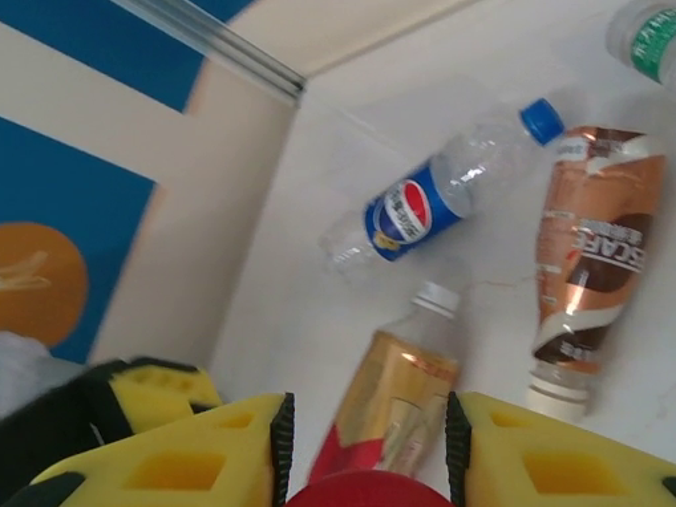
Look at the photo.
[request] The brown bottle located at 591,244 is how far from the blue-labelled bottle located at 420,206? Say it as you would aloud.
[reply] Fifteen centimetres
[request] distance the spot at pixel 187,57 and the spot at pixel 69,92
Say it as you would aloud.
[reply] Seventeen centimetres
[request] Along the viewing direction, how far away is the brown bottle located at 591,244? Say it as you would aloud.
[reply] Twenty-seven centimetres
[request] For this photo, is the spot at pixel 69,92 or the spot at pixel 494,86 closer to the camera?
[reply] The spot at pixel 494,86
[request] So how far away from us is the spot at pixel 409,405 in this picture? Say it as you would aloud.
[reply] Thirty-four centimetres
[request] Compare the spot at pixel 318,376 with the blue-labelled bottle located at 420,206: which one is closer to the camera?
[reply] The blue-labelled bottle located at 420,206
[request] Is the distance from the camera to the spot at pixel 234,220 smaller than the distance from the camera to the spot at pixel 598,348? Write 1 for yes and 0 for no.
[reply] 0
